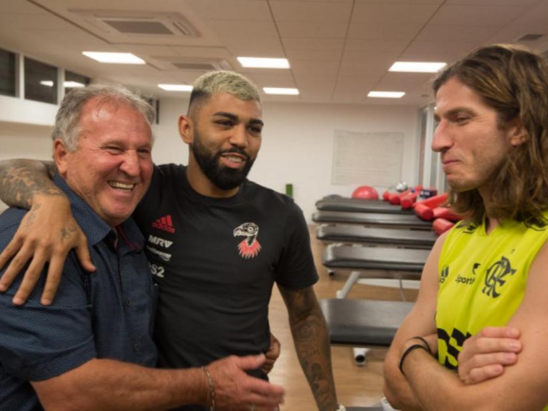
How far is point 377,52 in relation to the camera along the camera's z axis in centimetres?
537

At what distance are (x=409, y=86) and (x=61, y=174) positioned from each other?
23.8ft

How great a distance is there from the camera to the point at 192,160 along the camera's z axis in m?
1.65

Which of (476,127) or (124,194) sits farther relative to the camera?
(124,194)

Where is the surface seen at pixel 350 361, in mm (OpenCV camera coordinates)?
(590, 1194, 3650)

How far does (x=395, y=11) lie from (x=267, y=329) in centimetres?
312

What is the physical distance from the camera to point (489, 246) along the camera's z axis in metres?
1.15

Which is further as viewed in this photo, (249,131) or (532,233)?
(249,131)

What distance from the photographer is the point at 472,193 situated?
135 cm

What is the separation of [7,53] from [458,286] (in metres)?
6.95

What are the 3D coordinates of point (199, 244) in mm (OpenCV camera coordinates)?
(-233, 124, 1532)

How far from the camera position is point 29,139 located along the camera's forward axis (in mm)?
7726

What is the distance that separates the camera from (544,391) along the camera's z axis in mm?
884

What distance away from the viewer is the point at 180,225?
1.55 meters

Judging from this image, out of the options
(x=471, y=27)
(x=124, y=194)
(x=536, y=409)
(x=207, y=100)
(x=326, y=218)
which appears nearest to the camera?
(x=536, y=409)

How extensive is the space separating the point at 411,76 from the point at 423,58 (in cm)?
126

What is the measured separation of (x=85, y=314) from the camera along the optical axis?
112cm

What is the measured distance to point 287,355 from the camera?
3685 mm

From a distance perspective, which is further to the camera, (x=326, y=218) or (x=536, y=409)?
(x=326, y=218)

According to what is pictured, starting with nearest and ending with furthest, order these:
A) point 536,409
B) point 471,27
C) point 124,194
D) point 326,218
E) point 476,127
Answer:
1. point 536,409
2. point 476,127
3. point 124,194
4. point 471,27
5. point 326,218

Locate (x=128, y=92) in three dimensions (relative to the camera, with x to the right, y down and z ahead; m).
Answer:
(-0.41, -0.32, 1.38)

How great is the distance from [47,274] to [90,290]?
0.39 feet

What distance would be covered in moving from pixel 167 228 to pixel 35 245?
52cm
